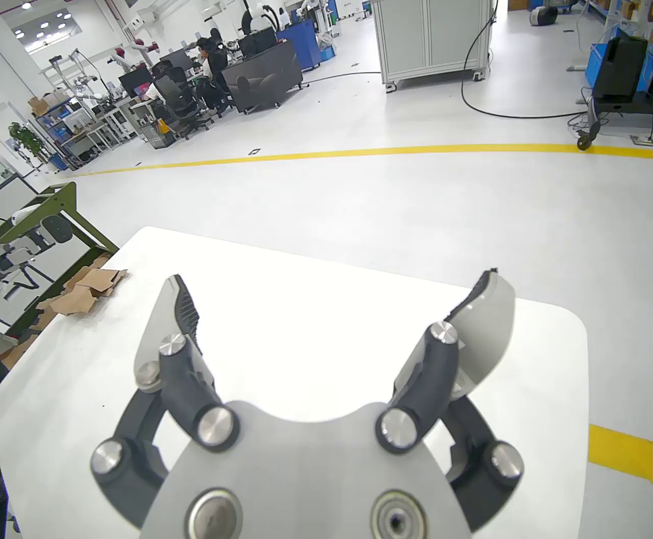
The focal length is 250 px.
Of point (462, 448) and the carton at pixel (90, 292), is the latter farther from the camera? yes
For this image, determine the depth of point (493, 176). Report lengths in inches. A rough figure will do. Somewhere near 50 inches.
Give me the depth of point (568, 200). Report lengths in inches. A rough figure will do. Close to 40 inches.
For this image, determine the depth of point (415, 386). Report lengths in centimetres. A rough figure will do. Looks like 7 centimetres.
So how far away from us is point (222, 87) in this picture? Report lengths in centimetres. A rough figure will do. Approximately 305 centimetres.
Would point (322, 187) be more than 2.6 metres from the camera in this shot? no
